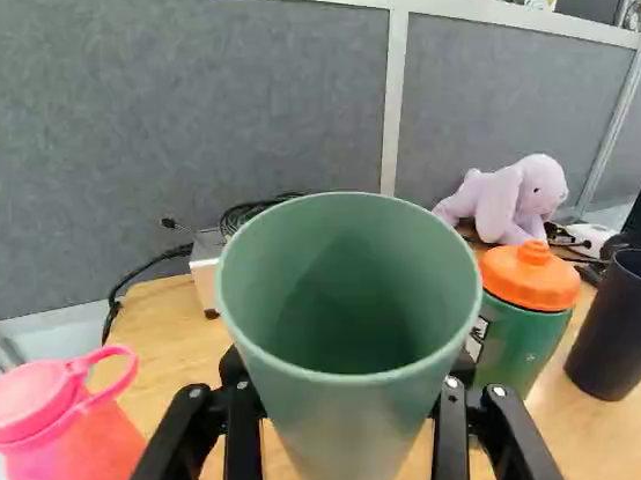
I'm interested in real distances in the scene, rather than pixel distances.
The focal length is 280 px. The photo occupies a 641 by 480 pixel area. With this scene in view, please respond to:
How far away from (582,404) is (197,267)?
544 mm

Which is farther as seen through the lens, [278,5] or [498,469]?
[278,5]

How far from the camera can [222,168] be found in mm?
581

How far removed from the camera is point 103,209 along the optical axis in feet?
1.808

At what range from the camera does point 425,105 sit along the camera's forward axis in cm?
64.6

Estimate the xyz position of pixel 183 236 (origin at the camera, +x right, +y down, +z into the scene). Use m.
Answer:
(-0.283, -0.004, 0.611)

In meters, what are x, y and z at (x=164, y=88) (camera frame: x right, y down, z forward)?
(-0.256, -0.250, 0.508)

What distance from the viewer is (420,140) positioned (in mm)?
679

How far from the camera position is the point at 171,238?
1.988 ft

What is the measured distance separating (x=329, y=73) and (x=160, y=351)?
22.36 inches

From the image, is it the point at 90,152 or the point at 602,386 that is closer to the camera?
the point at 602,386

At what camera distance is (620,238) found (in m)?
0.509

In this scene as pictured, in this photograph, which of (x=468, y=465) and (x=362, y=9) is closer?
(x=468, y=465)

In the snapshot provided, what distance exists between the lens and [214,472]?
0.262 metres

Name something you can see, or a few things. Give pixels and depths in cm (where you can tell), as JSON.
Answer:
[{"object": "green cup", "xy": [339, 432]}, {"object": "table", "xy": [617, 462], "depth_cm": 22.6}]

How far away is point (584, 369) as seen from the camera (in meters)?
0.291

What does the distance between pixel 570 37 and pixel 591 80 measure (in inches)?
6.99

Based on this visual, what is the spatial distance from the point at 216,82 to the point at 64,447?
536 mm
